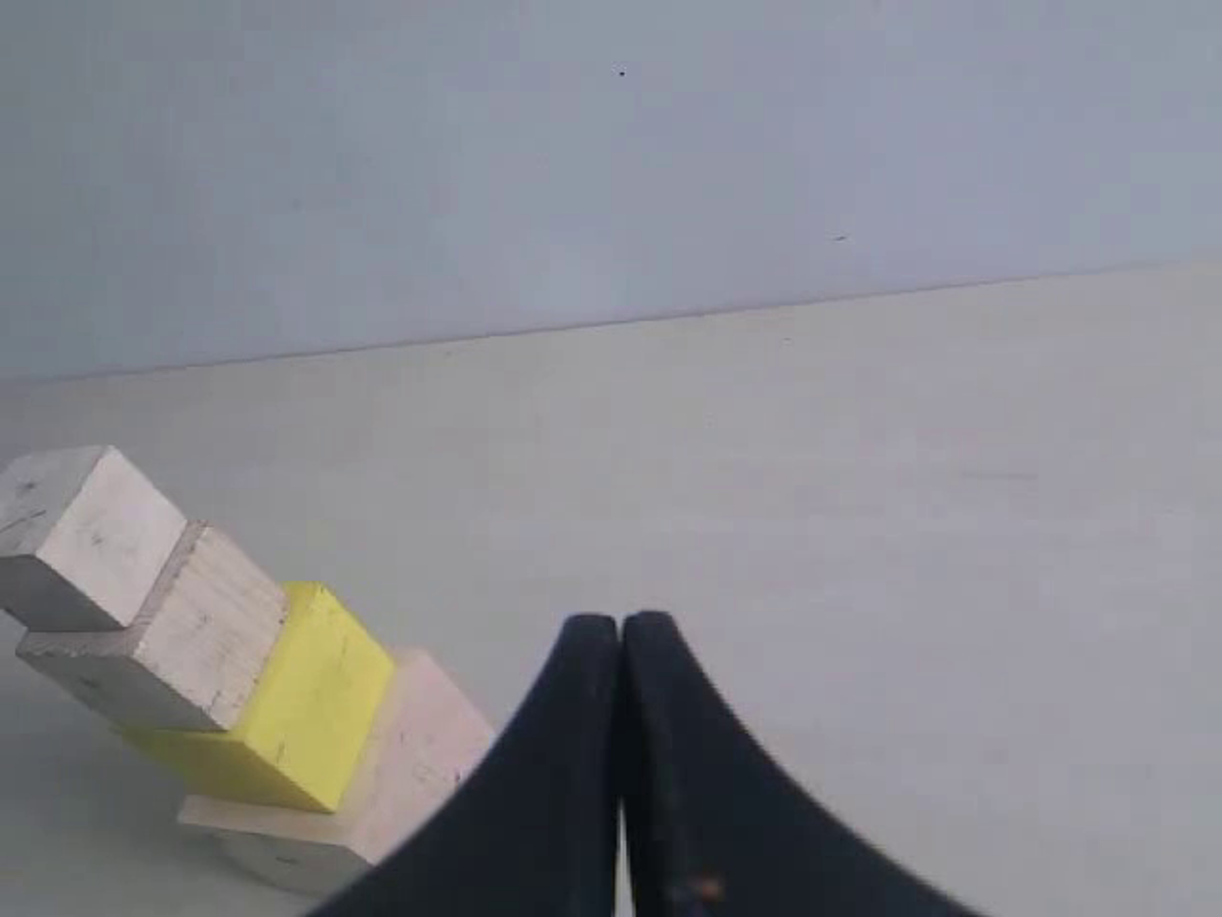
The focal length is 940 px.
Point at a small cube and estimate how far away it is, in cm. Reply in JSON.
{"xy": [90, 533], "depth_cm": 26.9}
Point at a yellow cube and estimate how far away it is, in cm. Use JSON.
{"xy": [291, 755], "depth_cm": 32.0}
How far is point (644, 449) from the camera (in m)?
0.533
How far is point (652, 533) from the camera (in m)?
0.488
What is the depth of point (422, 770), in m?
0.376
